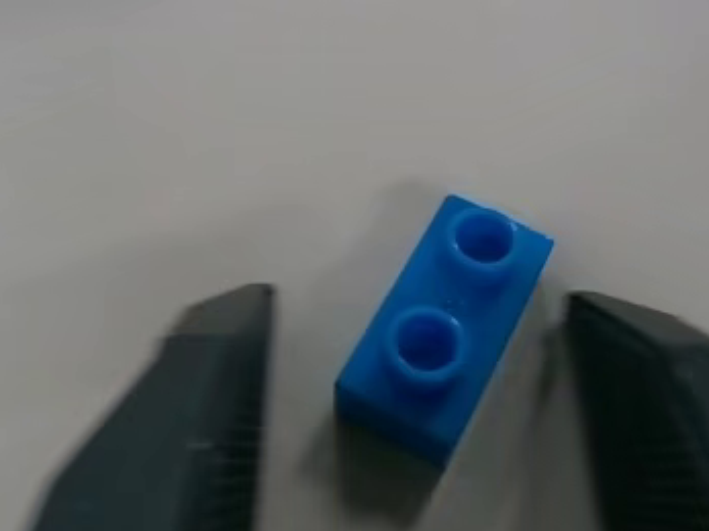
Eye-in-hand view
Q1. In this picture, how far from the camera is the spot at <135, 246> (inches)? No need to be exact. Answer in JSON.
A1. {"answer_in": 4}

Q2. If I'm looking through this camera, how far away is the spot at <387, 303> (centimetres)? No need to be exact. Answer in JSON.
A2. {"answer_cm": 10}

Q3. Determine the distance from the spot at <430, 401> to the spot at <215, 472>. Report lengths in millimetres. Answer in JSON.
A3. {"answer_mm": 28}

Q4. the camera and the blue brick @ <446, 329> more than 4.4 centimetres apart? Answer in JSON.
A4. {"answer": true}

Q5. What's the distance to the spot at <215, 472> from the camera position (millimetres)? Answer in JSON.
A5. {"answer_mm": 70}

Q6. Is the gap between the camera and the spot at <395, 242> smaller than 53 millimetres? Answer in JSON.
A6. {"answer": false}

